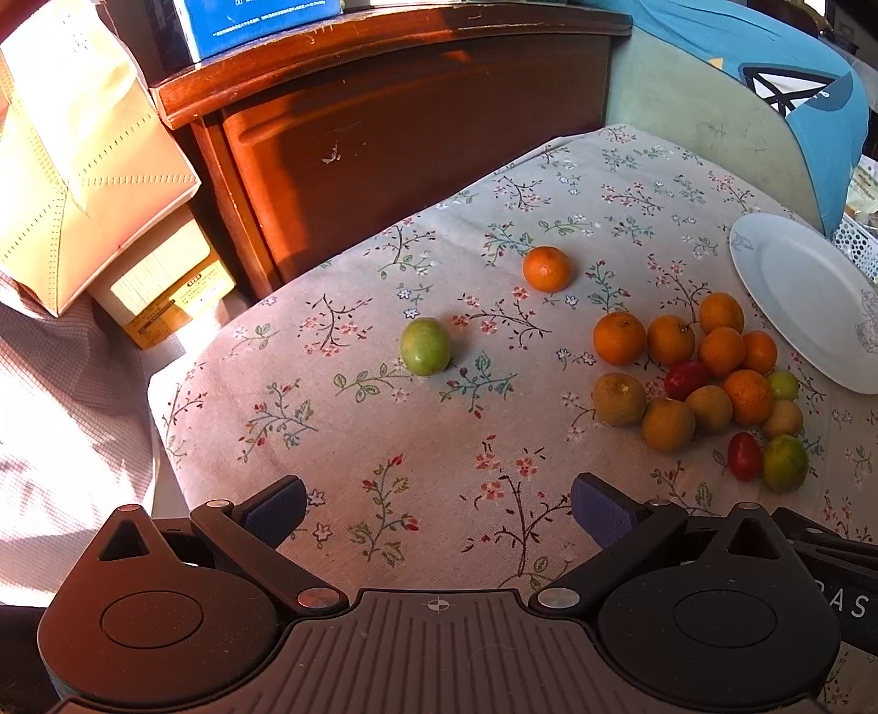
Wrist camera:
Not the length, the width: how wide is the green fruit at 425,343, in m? Approximately 0.027 m.
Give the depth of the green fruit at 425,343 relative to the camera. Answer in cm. Approximately 21.2 cm.
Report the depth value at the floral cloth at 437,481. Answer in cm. Approximately 19.1 cm.
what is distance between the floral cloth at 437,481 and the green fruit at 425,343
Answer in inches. Approximately 2.8 in.
